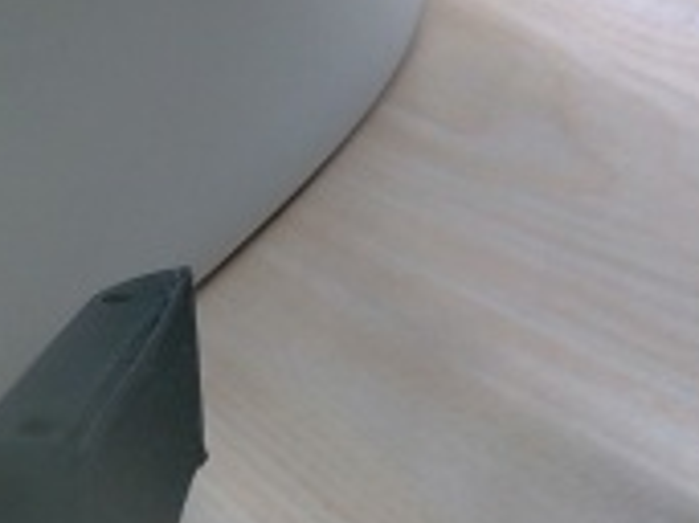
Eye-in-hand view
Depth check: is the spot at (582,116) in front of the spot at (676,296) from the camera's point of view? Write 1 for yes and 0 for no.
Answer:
0
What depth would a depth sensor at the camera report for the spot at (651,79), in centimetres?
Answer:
Roughly 17.8 cm.
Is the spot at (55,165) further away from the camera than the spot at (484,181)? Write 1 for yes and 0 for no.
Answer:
0
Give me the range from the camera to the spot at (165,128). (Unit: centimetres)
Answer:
15.3 cm or so.
